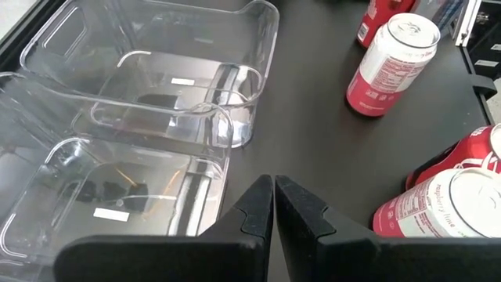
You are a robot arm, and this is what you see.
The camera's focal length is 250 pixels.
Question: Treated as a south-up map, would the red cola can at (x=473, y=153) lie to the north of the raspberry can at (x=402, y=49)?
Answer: Yes.

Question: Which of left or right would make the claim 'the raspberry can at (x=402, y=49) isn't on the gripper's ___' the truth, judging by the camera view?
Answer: Left.

